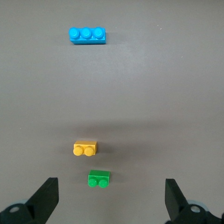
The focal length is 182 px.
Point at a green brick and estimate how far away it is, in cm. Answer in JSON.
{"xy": [99, 178], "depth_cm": 53.8}
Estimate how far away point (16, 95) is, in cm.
53.6
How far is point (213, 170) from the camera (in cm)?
59.6
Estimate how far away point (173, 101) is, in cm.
55.6
